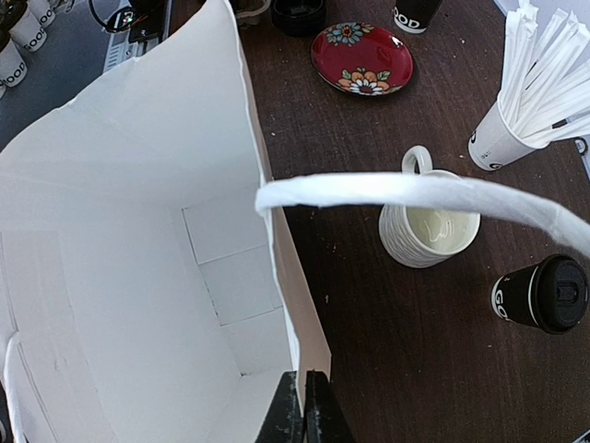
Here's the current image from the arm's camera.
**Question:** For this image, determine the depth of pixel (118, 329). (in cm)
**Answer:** That's 15.5cm.

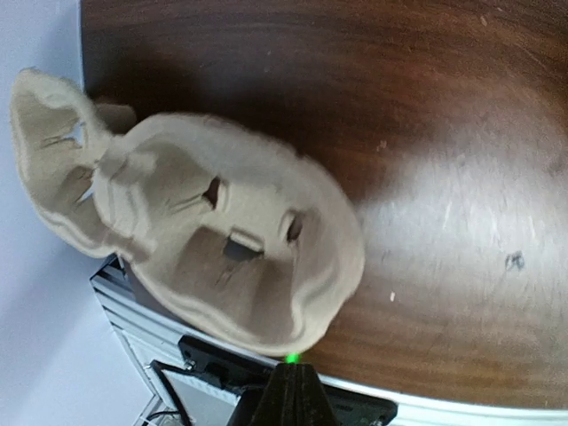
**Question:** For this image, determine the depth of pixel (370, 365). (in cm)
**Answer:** That's 18.4cm.

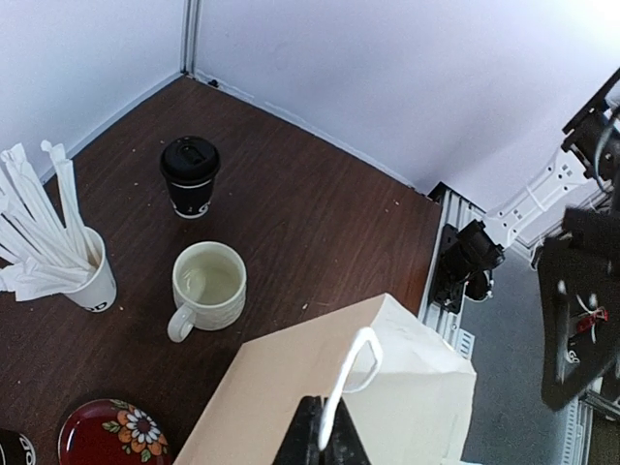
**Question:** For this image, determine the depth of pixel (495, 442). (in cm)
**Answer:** That's 44.4cm.

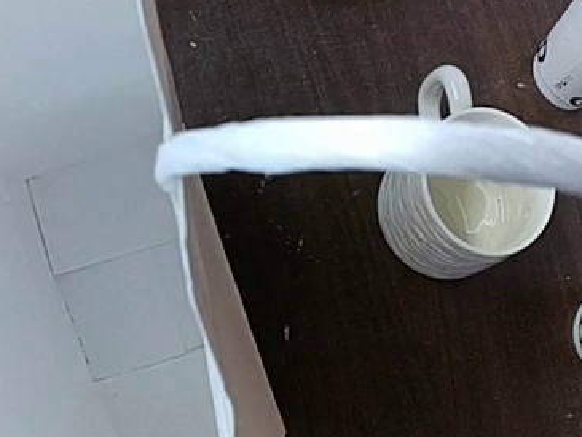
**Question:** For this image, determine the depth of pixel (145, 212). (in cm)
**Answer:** That's 34.6cm.

